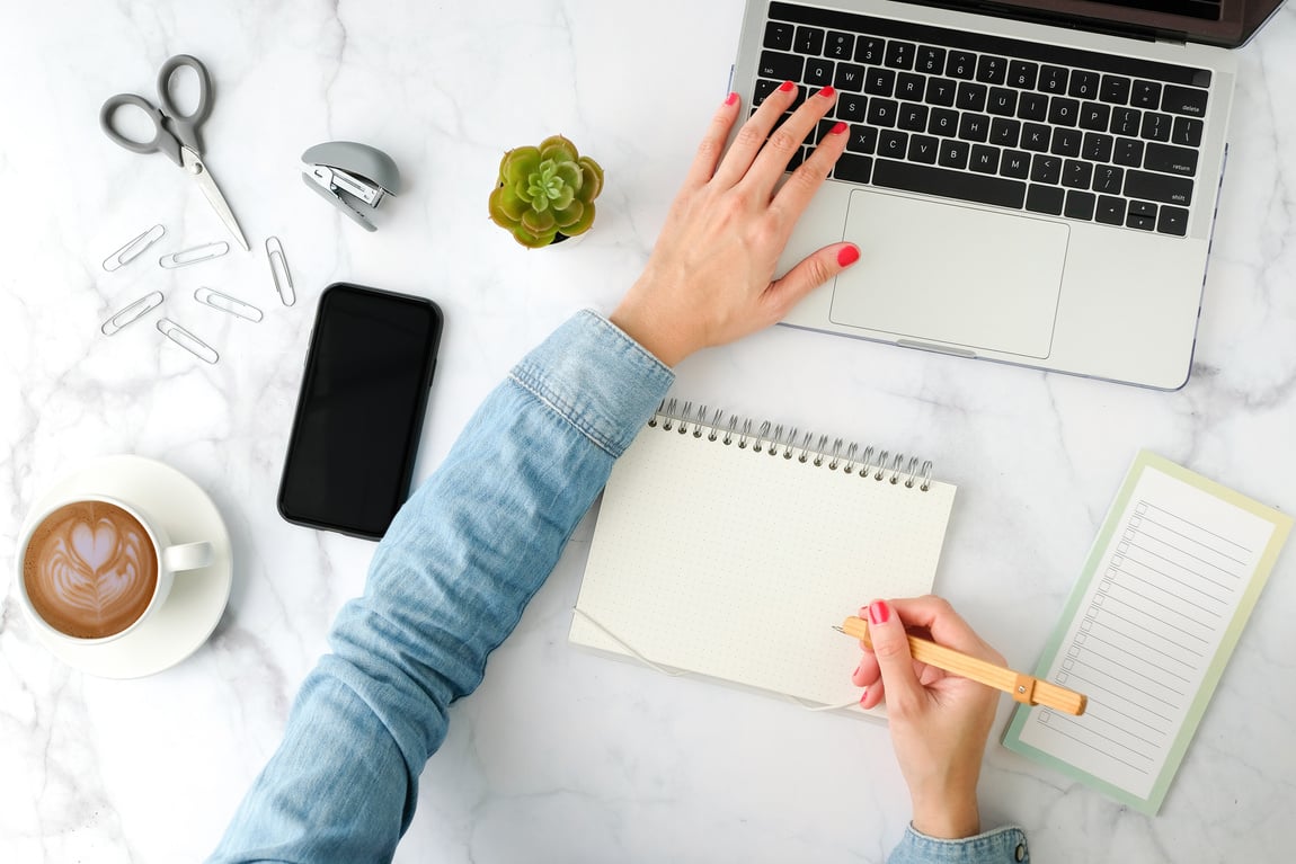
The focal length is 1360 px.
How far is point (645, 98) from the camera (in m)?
0.84
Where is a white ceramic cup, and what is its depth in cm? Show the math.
Pixel: (160, 551)
Endpoints: (19, 577), (212, 553)
Span in pixels = sqrt((212 - 19)**2 + (577 - 553)**2) = 194 px
Real span ~ 11.1 cm
Depth = focal length * real span / span in pixels = 1360 * 11.1 / 194 = 77.8 cm
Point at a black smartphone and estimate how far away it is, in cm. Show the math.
Pixel: (360, 409)
Endpoints: (330, 528), (388, 293)
Span in pixels = sqrt((388 - 330)**2 + (528 - 293)**2) = 242 px
Real span ~ 14.7 cm
Depth = focal length * real span / span in pixels = 1360 * 14.7 / 242 = 82.6 cm
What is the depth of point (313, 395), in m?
0.83
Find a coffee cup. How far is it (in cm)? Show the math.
Pixel: (98, 568)
Endpoints: (18, 578), (210, 552)
Span in pixels = sqrt((210 - 18)**2 + (578 - 552)**2) = 194 px
Real span ~ 11.1 cm
Depth = focal length * real span / span in pixels = 1360 * 11.1 / 194 = 77.8 cm
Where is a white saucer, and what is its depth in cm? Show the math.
Pixel: (187, 587)
Endpoints: (150, 460), (153, 673)
Span in pixels = sqrt((153 - 150)**2 + (673 - 460)**2) = 213 px
Real span ~ 12.8 cm
Depth = focal length * real span / span in pixels = 1360 * 12.8 / 213 = 81.7 cm
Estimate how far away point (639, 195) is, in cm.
83.6
